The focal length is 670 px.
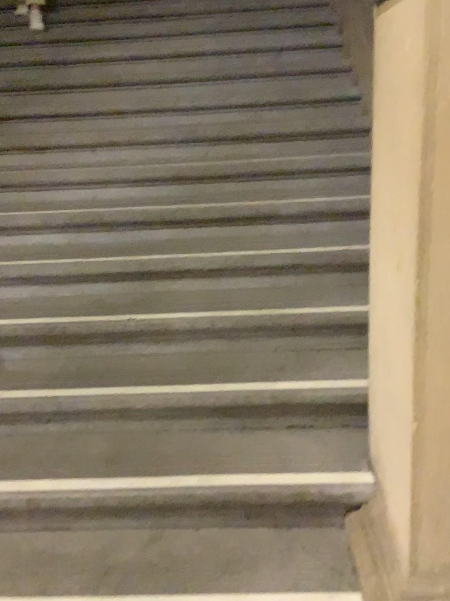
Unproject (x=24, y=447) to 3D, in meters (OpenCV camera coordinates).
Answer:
(-0.65, 0.48, 2.17)

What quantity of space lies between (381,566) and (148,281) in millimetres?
1448

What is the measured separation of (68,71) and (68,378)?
2608mm

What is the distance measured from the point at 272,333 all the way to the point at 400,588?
109 cm

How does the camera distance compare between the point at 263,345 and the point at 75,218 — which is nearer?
the point at 263,345

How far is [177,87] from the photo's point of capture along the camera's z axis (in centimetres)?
403

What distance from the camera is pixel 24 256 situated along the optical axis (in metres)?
2.88

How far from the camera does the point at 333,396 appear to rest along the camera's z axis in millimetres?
2225

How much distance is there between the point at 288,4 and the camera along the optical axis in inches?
188

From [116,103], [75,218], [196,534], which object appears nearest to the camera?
[196,534]

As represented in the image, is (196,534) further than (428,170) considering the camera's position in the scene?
Yes

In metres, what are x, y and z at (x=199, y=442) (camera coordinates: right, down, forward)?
(-0.08, 0.45, 2.16)

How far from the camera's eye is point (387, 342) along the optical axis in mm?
1637

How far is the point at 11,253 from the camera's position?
2.91 metres

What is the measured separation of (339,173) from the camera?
10.8ft

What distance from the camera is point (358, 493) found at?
2019 millimetres

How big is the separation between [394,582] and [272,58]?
3428 mm

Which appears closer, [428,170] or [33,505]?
[428,170]

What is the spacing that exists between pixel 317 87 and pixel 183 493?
277cm

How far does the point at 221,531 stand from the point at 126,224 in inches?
59.6

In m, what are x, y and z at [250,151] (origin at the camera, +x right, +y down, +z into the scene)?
(0.13, -0.77, 3.48)

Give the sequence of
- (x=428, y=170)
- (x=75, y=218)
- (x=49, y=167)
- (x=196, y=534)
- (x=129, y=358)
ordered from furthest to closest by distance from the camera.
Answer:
(x=49, y=167), (x=75, y=218), (x=129, y=358), (x=196, y=534), (x=428, y=170)

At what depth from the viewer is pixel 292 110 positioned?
12.5 ft
